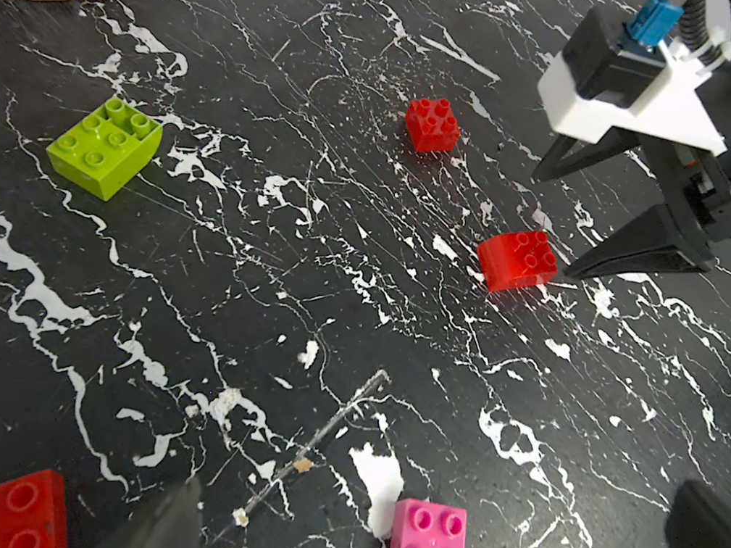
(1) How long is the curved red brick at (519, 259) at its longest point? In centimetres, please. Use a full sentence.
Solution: At full length, the curved red brick at (519, 259) measures close to 5.0 centimetres.
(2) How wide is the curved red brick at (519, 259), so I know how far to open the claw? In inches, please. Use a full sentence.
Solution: A grasp on the curved red brick at (519, 259) requires a jaw opening of about 1.4 inches.
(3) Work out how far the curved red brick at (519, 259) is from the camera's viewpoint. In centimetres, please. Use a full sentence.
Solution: In camera coordinates, the curved red brick at (519, 259) has a depth of 31.6 centimetres.
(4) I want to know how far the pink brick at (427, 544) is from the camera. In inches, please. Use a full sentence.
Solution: The pink brick at (427, 544) has a depth from the camera of 9.0 inches.
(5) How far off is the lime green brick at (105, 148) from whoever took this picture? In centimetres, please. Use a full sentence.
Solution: In this image, the depth of the lime green brick at (105, 148) is roughly 26.5 centimetres.
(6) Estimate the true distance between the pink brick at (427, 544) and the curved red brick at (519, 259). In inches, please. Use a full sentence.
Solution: The direct distance between the pink brick at (427, 544) and the curved red brick at (519, 259) works out to 6.3 inches.
